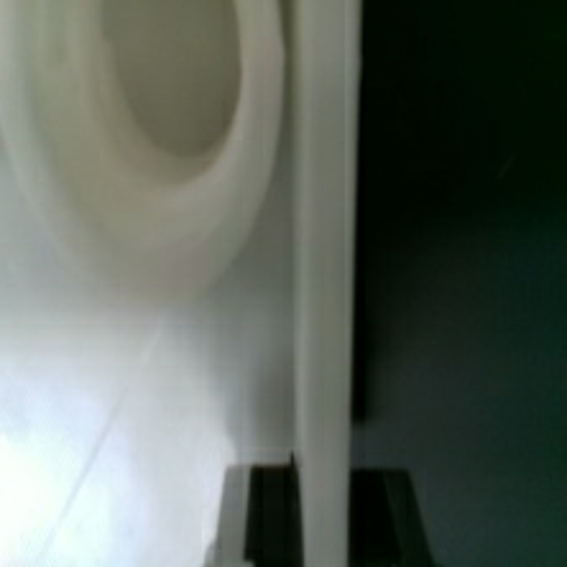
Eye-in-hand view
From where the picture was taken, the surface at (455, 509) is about 5 in away.
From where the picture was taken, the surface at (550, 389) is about 4 in away.
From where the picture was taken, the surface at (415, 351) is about 4 in away.
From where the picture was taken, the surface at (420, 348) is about 4 in away.
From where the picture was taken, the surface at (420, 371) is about 4 in away.
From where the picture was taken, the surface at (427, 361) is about 4 in away.
